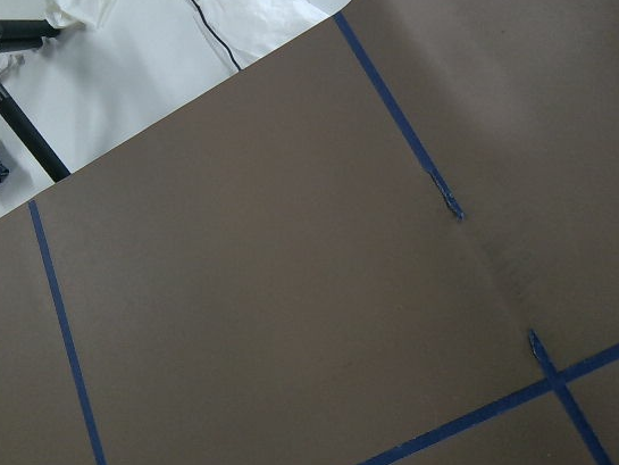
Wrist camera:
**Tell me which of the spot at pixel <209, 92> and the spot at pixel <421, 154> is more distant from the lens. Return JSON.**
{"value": "spot at pixel <209, 92>"}

